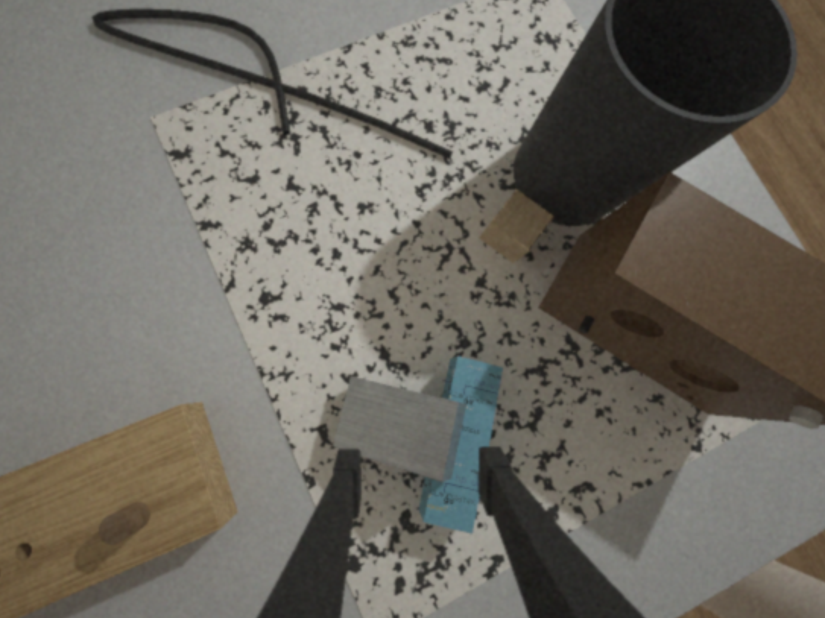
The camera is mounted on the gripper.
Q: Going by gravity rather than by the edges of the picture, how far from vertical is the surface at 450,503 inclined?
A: approximately 90°
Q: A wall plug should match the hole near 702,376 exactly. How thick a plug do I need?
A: approximately 39 mm
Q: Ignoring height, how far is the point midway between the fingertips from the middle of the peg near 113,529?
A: approximately 164 mm
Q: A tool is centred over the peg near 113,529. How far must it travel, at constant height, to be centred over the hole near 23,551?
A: approximately 65 mm
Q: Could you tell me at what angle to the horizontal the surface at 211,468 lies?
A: approximately 90°
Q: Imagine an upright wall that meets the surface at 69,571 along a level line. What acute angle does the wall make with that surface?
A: approximately 90°
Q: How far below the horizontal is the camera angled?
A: approximately 78°
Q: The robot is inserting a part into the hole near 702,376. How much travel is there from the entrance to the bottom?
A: approximately 5 mm
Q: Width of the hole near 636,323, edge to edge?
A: approximately 31 mm
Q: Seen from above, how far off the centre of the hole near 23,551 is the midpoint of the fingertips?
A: approximately 229 mm
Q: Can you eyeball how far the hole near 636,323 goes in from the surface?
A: approximately 9 mm
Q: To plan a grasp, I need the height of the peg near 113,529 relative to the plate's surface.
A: approximately 24 mm
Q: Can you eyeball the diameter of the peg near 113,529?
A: approximately 16 mm
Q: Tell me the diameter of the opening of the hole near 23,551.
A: approximately 10 mm
